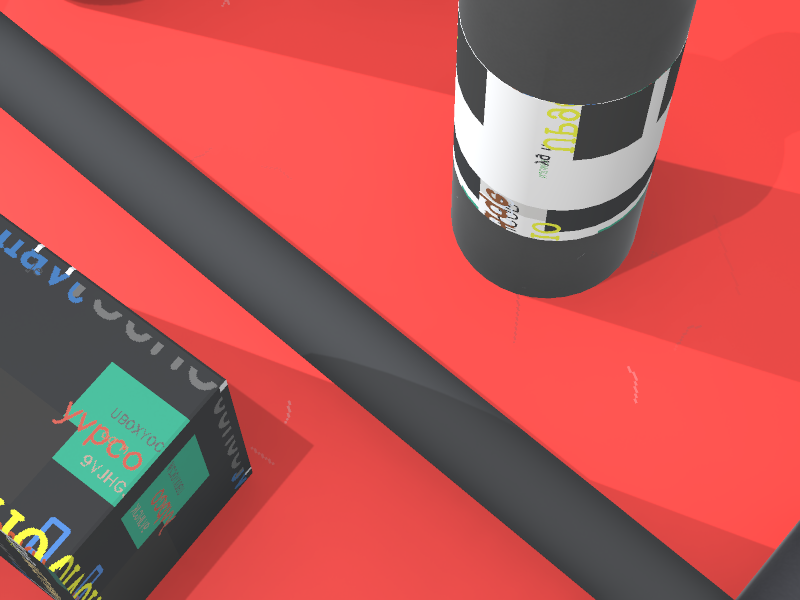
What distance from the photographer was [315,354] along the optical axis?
0.486 meters

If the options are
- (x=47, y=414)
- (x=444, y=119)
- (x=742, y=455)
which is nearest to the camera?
(x=47, y=414)

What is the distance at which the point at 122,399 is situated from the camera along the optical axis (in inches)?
16.50

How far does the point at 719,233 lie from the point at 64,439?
0.224 metres

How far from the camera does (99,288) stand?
43.3 cm

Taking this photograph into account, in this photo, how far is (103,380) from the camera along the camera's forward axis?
42.1cm

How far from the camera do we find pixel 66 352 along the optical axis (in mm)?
425

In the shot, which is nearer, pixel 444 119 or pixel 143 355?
pixel 143 355

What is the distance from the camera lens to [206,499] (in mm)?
467

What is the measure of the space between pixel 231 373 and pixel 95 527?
107mm

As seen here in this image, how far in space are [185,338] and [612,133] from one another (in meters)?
0.159

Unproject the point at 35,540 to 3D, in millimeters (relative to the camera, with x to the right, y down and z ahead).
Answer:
(-90, 60, 404)

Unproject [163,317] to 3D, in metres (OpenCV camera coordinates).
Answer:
(-0.074, 0.005, 0.512)

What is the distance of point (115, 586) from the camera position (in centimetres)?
44.4

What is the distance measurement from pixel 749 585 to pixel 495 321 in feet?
0.372

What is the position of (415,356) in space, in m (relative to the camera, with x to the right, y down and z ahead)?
(0.005, 0.017, 0.480)

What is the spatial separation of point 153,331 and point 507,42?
119 millimetres

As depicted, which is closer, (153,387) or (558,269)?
(153,387)

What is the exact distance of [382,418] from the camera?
481 millimetres

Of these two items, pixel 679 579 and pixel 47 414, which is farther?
pixel 679 579

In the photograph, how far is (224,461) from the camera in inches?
18.12

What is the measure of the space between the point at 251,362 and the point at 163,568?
0.071 metres

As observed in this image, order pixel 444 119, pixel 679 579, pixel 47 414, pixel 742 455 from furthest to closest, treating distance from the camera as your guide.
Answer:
pixel 444 119
pixel 742 455
pixel 679 579
pixel 47 414
